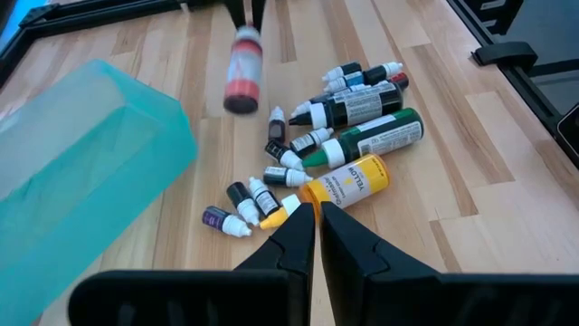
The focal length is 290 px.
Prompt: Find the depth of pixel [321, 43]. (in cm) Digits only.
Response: 41.7

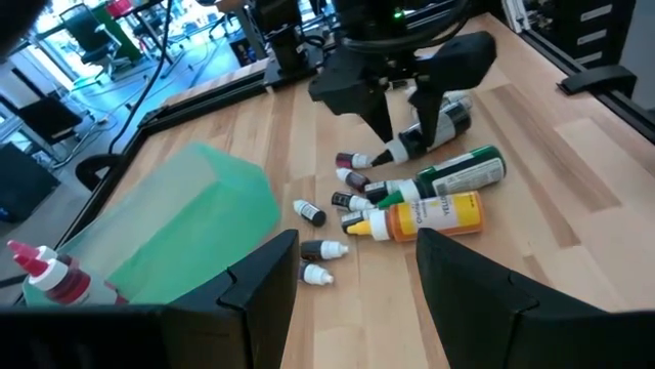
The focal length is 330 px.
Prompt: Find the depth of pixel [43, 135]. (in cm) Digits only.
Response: 318.0

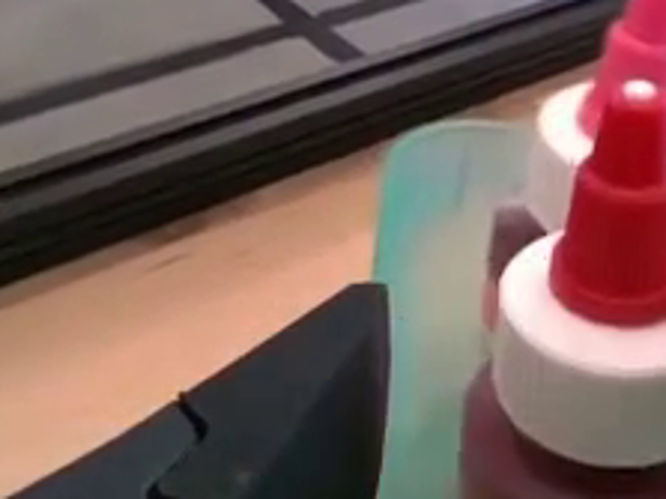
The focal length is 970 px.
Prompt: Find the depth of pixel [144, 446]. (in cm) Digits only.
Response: 7.2

